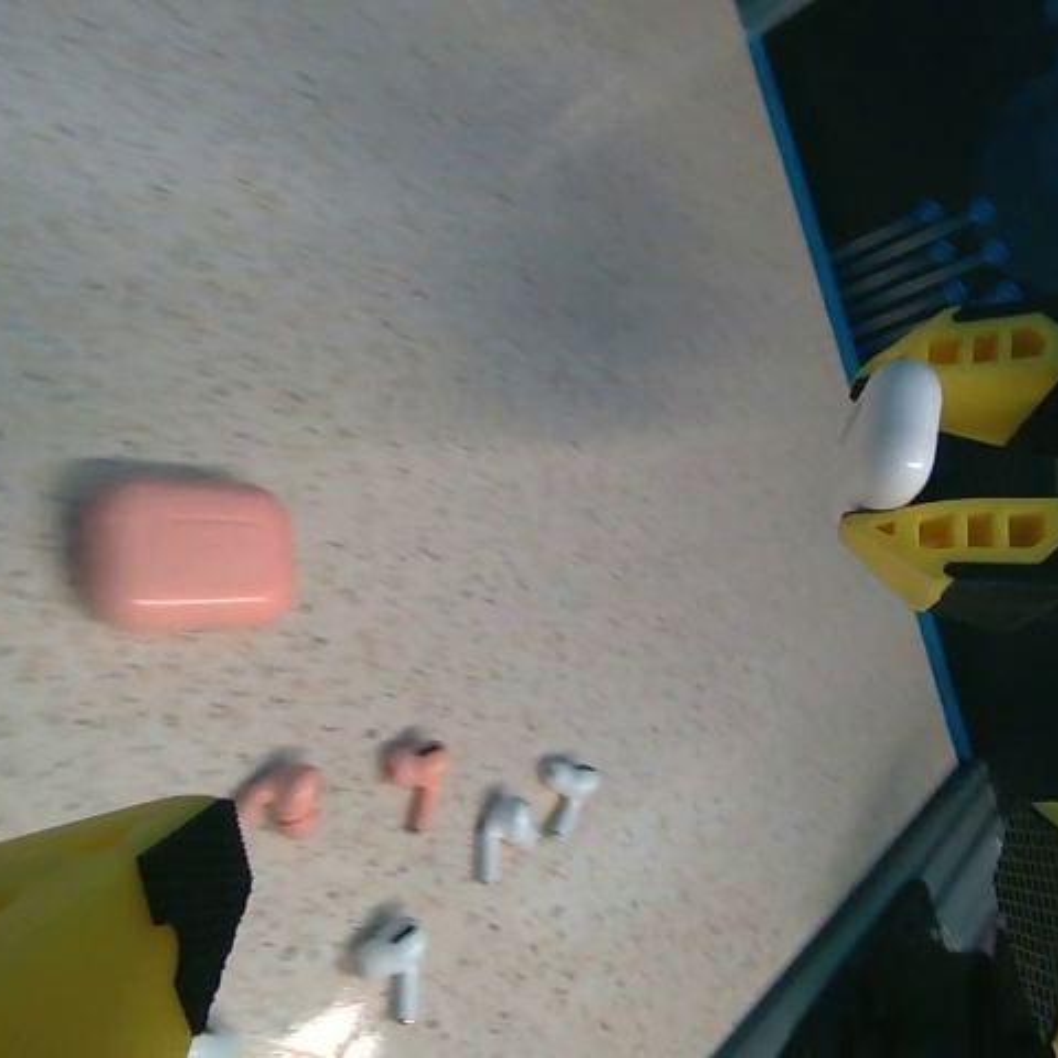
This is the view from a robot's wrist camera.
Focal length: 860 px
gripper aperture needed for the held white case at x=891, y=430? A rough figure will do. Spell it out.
Three centimetres.
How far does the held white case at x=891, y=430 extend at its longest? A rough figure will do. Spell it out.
Four centimetres.
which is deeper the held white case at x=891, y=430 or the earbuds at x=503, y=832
The earbuds.
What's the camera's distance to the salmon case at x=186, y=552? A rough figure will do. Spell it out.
Twenty-four centimetres.
